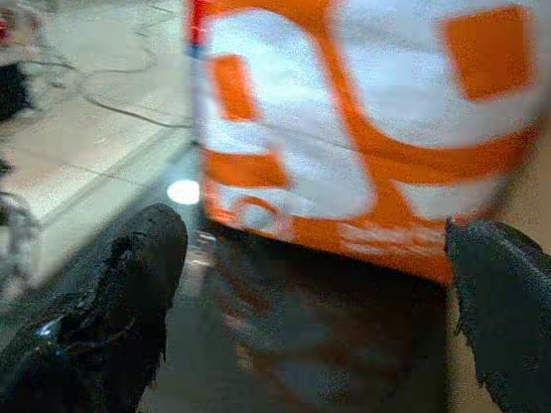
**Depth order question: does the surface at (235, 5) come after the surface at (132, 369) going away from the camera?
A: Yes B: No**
A: Yes

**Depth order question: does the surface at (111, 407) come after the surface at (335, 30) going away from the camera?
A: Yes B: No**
B: No

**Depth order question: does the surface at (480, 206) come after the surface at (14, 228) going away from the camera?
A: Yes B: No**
B: No

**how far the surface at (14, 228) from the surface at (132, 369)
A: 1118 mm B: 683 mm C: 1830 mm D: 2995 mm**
B: 683 mm

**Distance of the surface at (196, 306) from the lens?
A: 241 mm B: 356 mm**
B: 356 mm

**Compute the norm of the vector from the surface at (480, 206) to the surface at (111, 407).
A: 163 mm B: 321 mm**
B: 321 mm

